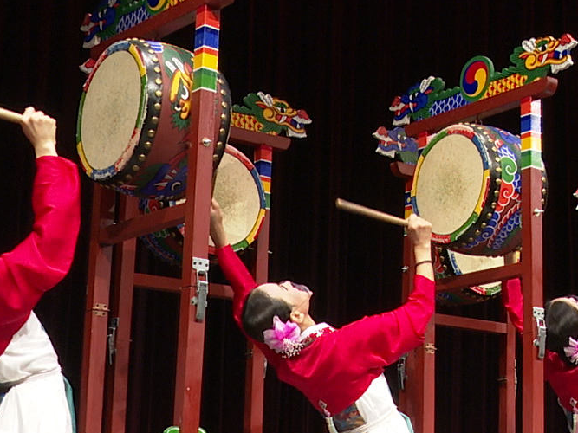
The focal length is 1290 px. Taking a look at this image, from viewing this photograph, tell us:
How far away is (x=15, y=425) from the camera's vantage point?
3.33 m

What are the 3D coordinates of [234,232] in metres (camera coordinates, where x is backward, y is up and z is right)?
(-4.89, -0.06, -0.20)

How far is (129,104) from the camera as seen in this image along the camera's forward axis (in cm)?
381

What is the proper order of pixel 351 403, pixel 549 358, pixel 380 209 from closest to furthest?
1. pixel 351 403
2. pixel 549 358
3. pixel 380 209

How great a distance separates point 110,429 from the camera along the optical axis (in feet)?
14.8

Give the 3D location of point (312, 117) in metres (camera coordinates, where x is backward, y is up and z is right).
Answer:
(-6.83, 0.52, 0.13)

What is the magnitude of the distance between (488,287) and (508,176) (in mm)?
731

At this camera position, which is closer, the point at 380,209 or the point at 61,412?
the point at 61,412

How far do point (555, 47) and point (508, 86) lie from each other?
0.25 m

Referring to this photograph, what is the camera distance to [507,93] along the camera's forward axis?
4636mm

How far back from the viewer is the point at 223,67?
21.6 feet

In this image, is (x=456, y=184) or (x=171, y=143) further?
(x=456, y=184)

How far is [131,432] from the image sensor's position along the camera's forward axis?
5.83m

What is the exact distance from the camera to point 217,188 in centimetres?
491

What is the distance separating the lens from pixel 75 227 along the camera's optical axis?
3293 mm

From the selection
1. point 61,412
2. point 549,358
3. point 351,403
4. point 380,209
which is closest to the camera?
point 61,412

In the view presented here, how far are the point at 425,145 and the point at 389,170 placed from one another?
1.97m

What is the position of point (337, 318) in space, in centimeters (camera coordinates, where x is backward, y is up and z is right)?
(-657, -52, 25)

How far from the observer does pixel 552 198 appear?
775cm

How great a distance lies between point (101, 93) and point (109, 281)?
0.72m

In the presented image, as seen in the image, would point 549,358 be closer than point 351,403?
No

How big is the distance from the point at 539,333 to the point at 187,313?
4.41 ft

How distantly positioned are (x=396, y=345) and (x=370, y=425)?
312mm
